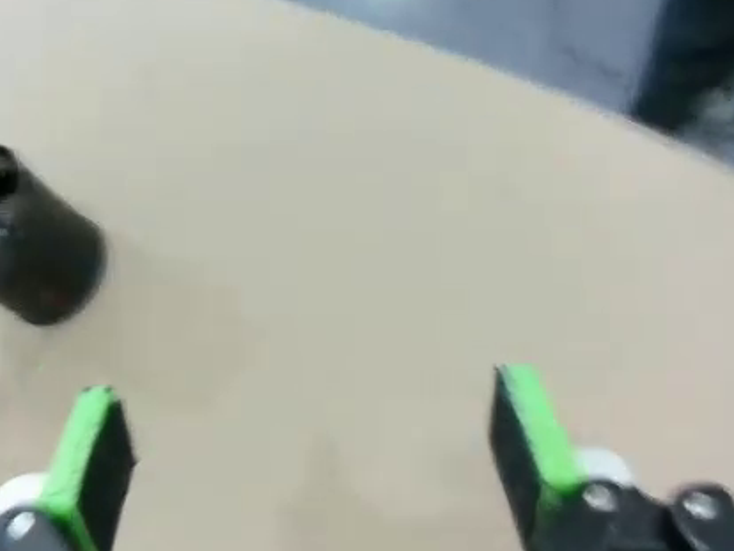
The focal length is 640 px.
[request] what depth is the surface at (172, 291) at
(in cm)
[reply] around 37.0 centimetres
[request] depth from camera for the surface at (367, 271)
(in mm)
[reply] around 359 millimetres
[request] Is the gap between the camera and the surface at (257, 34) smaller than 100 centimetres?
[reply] yes
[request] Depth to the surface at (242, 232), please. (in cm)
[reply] around 37.8 centimetres
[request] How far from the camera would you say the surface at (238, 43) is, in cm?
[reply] around 43.6 centimetres
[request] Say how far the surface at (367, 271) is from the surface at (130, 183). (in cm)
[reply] around 17.4 centimetres
